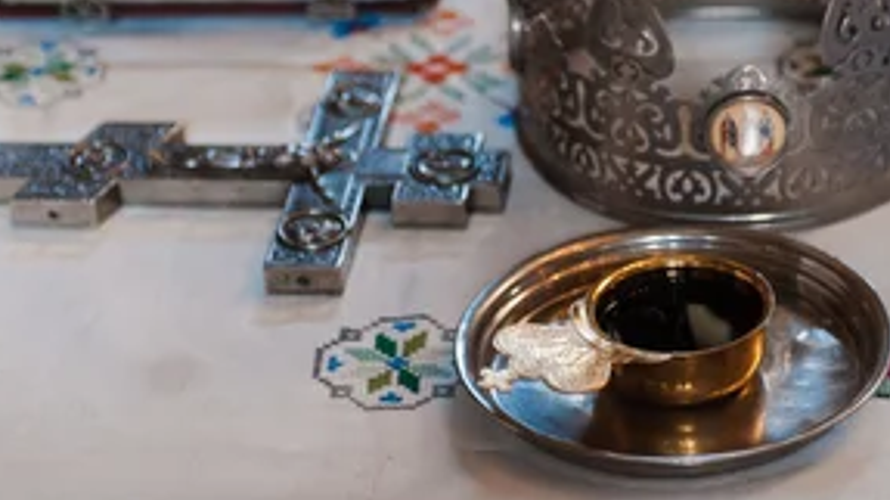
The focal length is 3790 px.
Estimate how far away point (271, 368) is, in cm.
148.8
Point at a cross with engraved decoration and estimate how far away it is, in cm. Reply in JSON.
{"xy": [200, 178], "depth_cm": 158.5}
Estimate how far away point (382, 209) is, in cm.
157.9
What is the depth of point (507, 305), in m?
1.484
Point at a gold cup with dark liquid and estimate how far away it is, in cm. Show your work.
Position in the image: (683, 327)
Edge pixels: (593, 327), (770, 318)
Span in pixels = √((770 − 593)² + (327 − 318)²) = 177 px
Real span ≈ 6.8 cm
Depth = focal length × real span ÷ span in pixels = 3790 × 6.8 ÷ 177 = 145.6 cm
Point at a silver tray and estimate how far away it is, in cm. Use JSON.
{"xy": [693, 439], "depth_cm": 142.2}
